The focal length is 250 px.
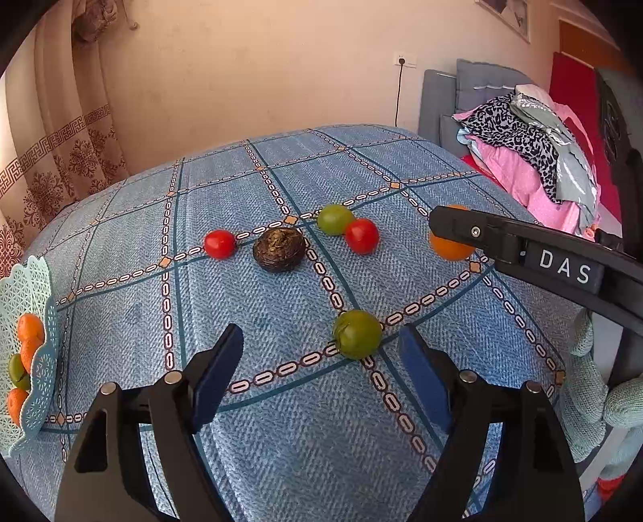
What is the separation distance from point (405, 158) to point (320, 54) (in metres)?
1.030

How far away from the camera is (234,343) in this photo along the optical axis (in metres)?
0.094

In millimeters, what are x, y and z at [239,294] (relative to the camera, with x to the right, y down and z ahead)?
(-60, 23, 179)

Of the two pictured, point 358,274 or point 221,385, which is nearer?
point 221,385

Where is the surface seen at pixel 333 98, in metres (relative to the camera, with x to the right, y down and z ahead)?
(0.078, -0.850, 1.073)

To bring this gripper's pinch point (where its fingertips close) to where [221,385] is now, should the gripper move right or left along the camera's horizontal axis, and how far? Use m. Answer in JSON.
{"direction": "left", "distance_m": 0.036}

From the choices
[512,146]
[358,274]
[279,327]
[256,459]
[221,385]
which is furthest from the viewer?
[512,146]

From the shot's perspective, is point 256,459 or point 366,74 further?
point 366,74

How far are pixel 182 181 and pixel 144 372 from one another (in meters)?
0.270

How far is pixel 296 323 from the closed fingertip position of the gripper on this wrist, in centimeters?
3.5

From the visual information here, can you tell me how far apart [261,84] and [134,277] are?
1.102 metres

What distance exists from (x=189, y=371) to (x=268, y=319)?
0.094 meters

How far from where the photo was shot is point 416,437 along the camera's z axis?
4.28 inches

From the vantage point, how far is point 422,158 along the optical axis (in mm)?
326

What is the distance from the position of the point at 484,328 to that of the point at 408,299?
6.7 centimetres

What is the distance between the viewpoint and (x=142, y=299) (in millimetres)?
169

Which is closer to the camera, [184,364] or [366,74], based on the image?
[184,364]

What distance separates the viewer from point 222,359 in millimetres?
82

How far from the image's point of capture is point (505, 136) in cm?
93.1

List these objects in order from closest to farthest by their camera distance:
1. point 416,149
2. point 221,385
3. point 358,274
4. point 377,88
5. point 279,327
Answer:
point 221,385, point 279,327, point 358,274, point 416,149, point 377,88

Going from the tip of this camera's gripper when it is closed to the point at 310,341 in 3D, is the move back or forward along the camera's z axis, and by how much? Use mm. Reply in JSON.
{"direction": "forward", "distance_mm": 24}

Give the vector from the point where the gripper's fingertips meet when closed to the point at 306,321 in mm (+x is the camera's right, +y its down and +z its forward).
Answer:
(-8, 4, 34)

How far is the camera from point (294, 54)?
0.839 meters

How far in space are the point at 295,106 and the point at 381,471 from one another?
1.302 meters

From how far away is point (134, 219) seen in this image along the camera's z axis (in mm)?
239

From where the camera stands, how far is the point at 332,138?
0.383 m

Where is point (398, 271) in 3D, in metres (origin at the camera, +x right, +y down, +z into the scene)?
(0.064, 0.006, 0.191)
